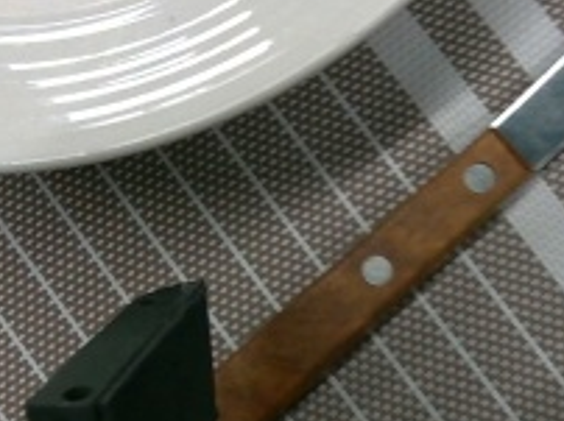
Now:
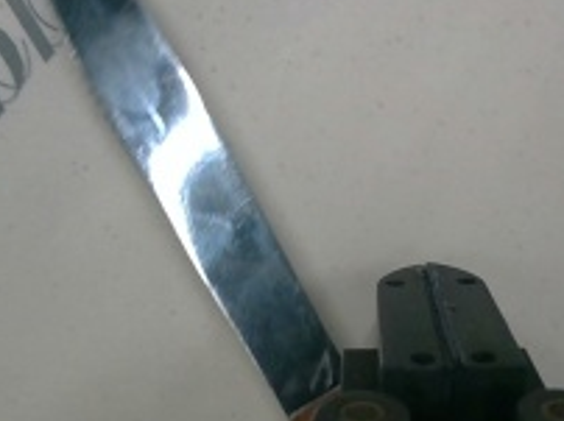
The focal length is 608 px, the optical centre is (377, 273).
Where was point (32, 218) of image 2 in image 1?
out of view
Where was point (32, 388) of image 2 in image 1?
out of view
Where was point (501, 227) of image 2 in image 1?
out of view
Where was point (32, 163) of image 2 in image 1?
out of view
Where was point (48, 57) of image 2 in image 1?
out of view
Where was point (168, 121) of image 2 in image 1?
out of view
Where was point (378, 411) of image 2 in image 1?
on the gripper
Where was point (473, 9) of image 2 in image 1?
out of view
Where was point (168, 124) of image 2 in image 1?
out of view
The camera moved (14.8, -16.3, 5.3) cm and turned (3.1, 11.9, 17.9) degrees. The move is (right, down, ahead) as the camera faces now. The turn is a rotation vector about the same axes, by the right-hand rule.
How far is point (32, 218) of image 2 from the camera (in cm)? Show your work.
Match in image 1: out of view, so can't triangulate
Depth ~ 10.6 cm
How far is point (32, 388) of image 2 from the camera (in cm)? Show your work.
Match in image 1: out of view, so can't triangulate
Depth ~ 10.4 cm
